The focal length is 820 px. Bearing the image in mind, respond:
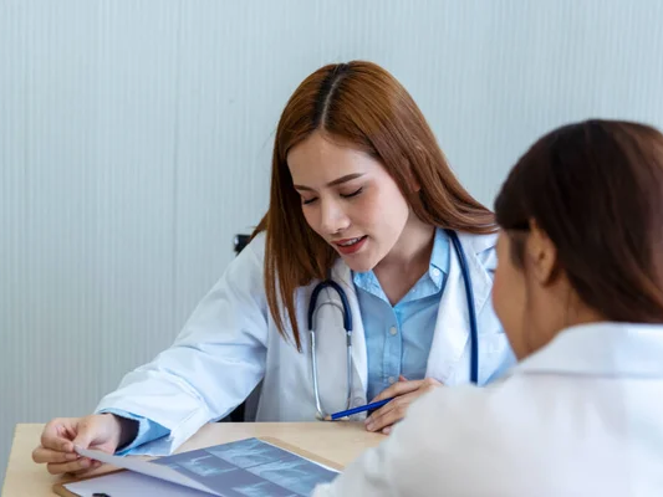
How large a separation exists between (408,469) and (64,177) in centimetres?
174

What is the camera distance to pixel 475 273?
1.56 meters

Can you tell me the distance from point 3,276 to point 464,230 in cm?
133

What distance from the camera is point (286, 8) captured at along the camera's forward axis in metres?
2.28

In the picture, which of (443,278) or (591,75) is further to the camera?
(591,75)

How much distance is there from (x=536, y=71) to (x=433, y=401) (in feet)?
6.18

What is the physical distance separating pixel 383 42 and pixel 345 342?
3.77 feet

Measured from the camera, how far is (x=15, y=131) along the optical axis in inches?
86.7

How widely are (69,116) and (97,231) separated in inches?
12.6

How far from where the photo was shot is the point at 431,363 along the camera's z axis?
1466 mm

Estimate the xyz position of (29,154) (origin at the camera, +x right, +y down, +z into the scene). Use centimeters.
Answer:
(-81, -25, 221)

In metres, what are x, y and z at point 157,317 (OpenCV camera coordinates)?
(-0.50, 0.20, 2.34)

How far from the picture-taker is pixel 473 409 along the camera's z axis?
2.30ft

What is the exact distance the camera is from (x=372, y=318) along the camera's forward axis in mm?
1552

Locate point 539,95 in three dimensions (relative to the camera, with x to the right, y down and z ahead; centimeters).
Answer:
(61, -45, 244)

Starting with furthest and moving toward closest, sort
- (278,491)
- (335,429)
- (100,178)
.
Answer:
(100,178), (335,429), (278,491)

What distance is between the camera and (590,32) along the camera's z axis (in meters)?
2.42

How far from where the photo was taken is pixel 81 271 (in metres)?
2.27

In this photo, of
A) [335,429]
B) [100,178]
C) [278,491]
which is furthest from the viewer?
[100,178]

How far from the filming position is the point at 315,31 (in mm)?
2310

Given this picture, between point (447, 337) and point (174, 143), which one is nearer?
point (447, 337)

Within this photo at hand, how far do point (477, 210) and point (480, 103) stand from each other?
93cm

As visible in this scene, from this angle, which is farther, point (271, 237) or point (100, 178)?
point (100, 178)
